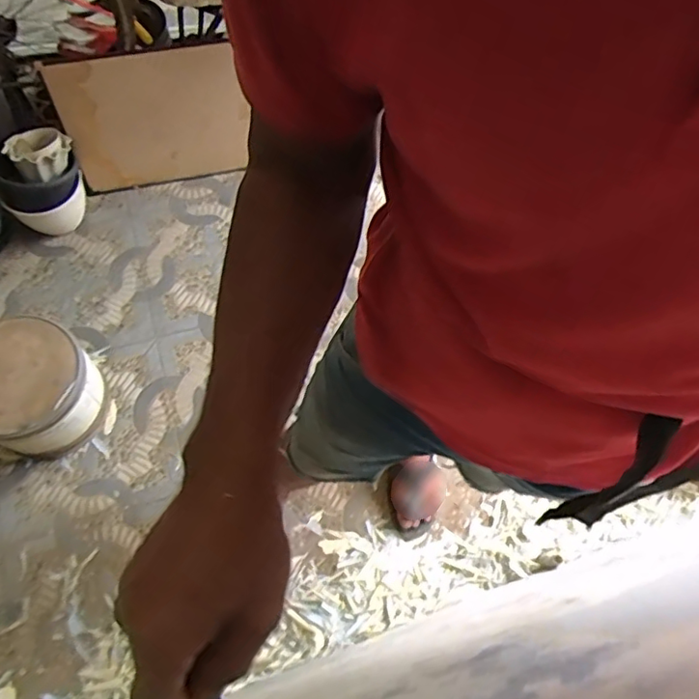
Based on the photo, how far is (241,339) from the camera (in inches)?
14.06

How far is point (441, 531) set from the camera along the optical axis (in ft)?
4.211

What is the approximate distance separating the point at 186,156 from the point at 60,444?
2.662 ft

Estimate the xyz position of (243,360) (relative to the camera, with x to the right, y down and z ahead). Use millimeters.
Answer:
(-66, 7, 352)

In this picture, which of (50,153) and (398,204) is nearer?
(398,204)

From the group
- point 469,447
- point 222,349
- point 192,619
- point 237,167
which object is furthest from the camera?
point 237,167

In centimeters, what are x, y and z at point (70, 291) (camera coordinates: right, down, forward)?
(-71.8, -15.1, 142.9)

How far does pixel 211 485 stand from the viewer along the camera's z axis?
1.002ft

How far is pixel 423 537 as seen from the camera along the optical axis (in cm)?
127.4

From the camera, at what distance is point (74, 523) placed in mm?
1231

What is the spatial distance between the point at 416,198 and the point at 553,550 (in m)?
1.137

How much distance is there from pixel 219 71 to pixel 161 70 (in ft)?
0.589

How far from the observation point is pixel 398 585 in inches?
48.12

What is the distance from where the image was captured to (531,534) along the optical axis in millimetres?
1277

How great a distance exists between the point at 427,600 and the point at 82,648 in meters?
0.704

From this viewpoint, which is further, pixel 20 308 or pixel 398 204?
pixel 20 308

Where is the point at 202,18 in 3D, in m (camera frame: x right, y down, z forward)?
(-0.356, -0.801, 1.328)

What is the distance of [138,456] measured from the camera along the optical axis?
4.231 ft

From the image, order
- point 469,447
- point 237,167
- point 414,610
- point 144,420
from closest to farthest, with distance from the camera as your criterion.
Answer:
point 469,447, point 414,610, point 144,420, point 237,167

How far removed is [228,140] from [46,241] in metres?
0.562

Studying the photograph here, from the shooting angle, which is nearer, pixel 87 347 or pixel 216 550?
pixel 216 550

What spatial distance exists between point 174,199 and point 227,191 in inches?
5.83

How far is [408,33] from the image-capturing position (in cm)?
21.1
